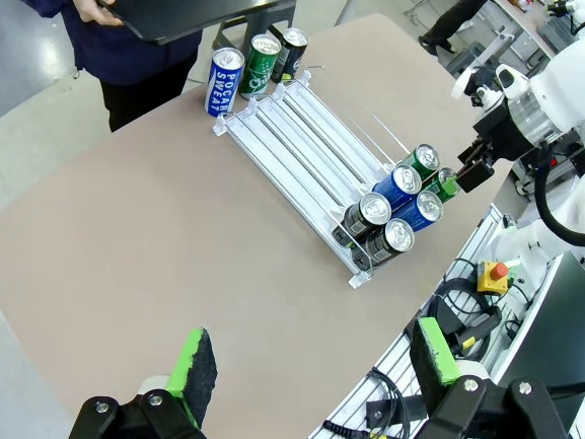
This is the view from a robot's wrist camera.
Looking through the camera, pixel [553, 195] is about one hundred ninety-three centimetres away.
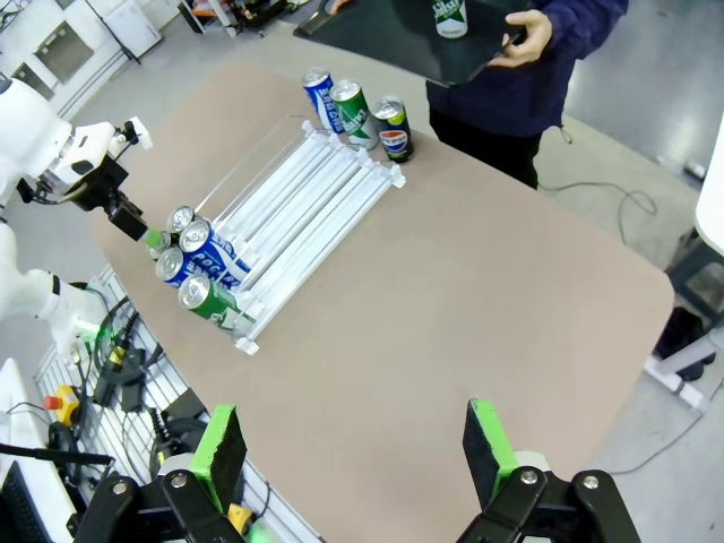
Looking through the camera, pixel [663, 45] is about one hundred seventy-one centimetres away.
